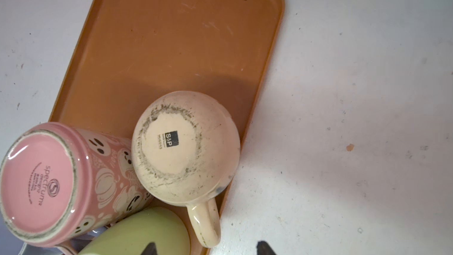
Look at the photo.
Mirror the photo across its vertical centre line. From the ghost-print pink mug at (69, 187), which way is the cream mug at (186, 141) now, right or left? Left
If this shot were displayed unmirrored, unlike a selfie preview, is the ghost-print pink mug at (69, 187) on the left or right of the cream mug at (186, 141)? Left
